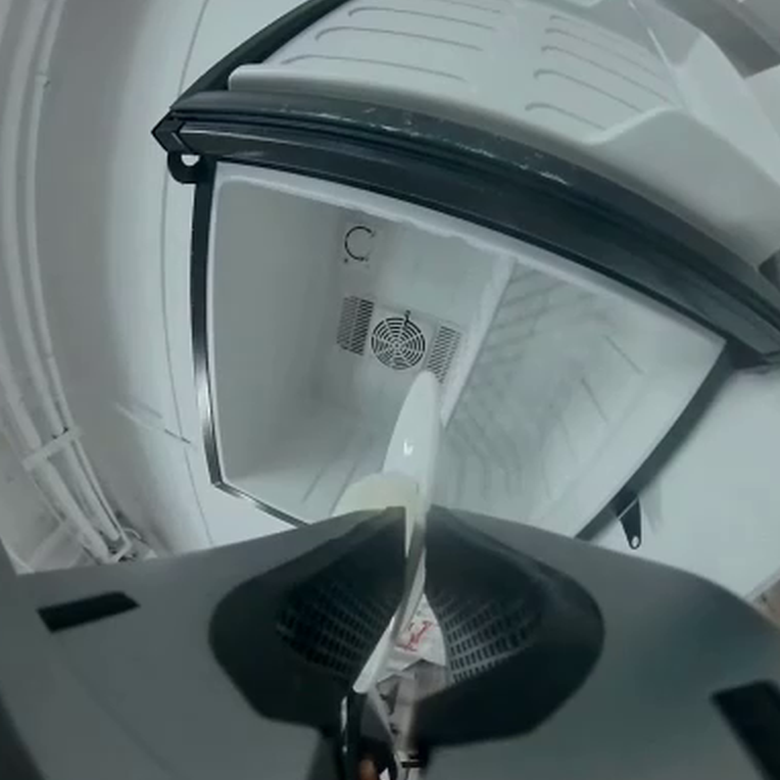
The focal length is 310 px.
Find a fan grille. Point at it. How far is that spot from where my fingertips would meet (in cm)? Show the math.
Where the fingertips would meet: pixel (403, 500), depth ≈ 10.7 cm
Fan grille: pixel (397, 339), depth ≈ 44.5 cm
Ahead = object depth - fingertip depth = 44.5 - 10.7 = 33.8 cm
Right of the fingertips ≈ -2.9 cm
Down from the fingertips ≈ -7.6 cm
Total distance = √(ahead² + right² + down²) = √(33.8² + (-2.9)² + (-7.6)²) = 34.8 cm
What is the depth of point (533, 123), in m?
0.13
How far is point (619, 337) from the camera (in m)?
0.32
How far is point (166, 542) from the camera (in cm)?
206.1
